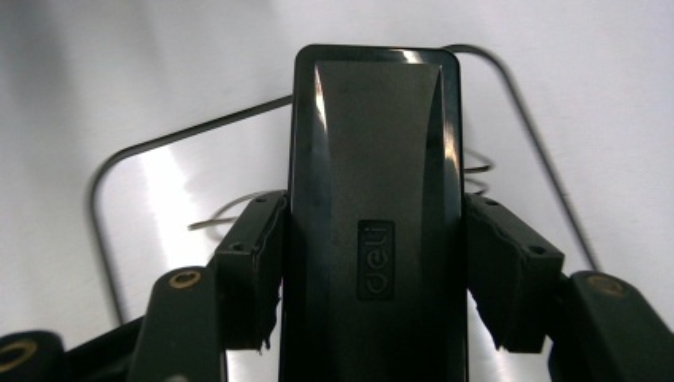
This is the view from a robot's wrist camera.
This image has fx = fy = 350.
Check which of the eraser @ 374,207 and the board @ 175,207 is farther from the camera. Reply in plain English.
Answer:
I think the board.
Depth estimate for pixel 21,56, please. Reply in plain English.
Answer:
132 mm, roughly.
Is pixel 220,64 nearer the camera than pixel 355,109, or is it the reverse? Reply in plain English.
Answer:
I'd say pixel 355,109.
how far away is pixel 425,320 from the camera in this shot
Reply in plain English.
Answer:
Around 79 mm.
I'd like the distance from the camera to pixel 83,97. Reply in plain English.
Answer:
About 130 mm from the camera.
